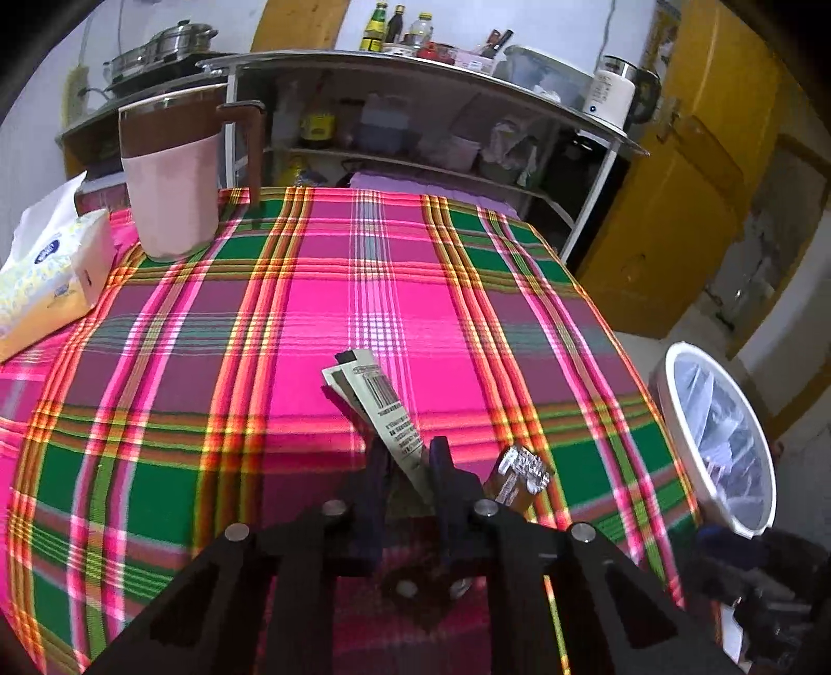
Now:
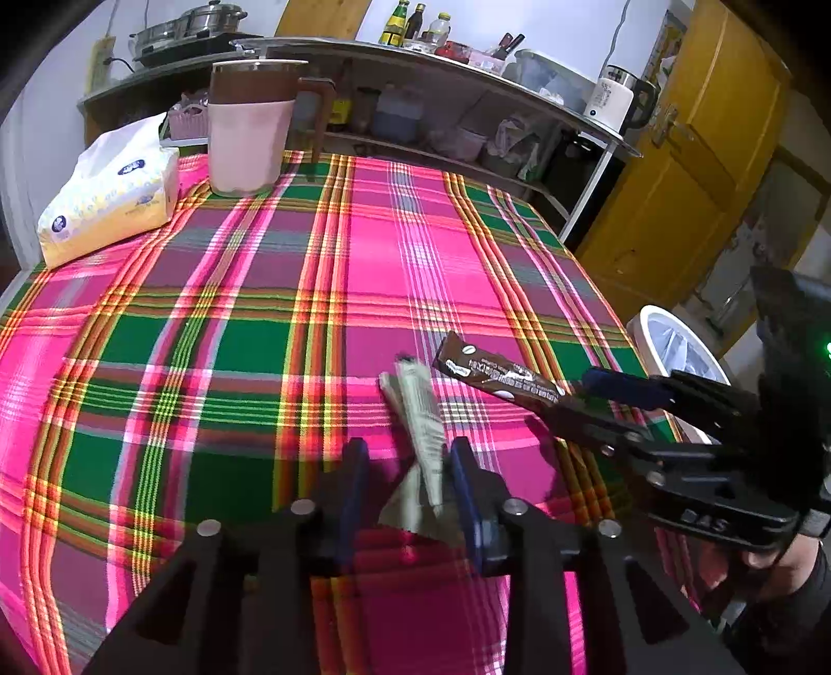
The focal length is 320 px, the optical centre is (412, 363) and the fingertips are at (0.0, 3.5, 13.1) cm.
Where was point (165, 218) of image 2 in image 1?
[87, 306]
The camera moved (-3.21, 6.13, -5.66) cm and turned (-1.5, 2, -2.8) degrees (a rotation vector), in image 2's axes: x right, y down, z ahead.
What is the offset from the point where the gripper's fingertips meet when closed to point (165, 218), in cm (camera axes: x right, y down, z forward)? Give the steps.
Same point in image 1: (87, 306)
Lens distortion: too large to triangulate
Estimated depth: about 17.8 cm
Right of the camera: about -19.7 cm
Down from the camera: about -11.6 cm
Offset = (right, down, depth) - fingertips = (-19.7, -11.6, 17.8) - (0.0, 3.5, 13.1) = (-19.7, -15.1, 4.7) cm
Between the fingers? no
